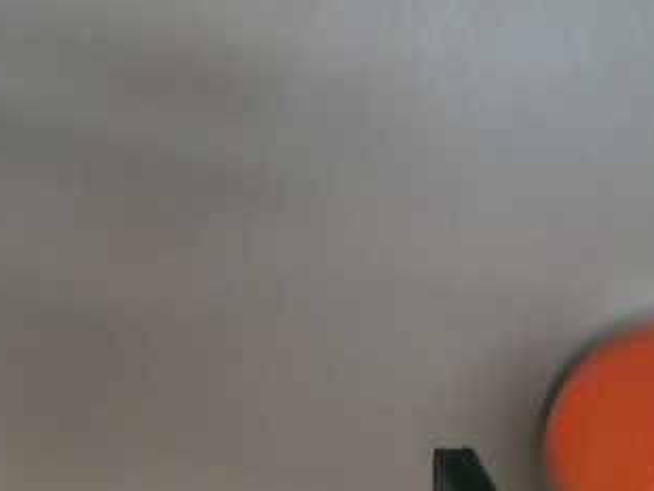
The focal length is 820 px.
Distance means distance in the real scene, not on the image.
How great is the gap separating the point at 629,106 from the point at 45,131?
418 millimetres

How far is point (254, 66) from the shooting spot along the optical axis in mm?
574

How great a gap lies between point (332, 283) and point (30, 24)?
11.58 inches

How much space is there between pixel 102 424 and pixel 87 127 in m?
0.237

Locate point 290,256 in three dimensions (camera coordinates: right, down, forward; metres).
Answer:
(-0.028, 0.007, 0.608)

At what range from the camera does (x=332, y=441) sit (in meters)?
0.643

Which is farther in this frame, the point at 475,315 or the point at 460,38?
the point at 475,315

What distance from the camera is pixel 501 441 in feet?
2.089

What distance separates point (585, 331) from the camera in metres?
0.613

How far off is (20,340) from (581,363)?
42.5cm

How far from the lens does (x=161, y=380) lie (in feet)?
2.093

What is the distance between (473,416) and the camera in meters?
0.633

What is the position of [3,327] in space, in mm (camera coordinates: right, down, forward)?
(-257, 65, 634)

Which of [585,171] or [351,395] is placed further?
[351,395]

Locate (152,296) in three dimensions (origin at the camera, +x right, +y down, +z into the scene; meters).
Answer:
(-0.133, 0.038, 0.621)

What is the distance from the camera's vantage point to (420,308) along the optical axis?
0.614 m

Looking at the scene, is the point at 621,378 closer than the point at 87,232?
Yes

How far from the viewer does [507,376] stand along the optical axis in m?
0.624

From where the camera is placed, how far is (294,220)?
60.1 cm

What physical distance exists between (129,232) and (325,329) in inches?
6.47

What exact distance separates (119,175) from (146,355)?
0.142 metres
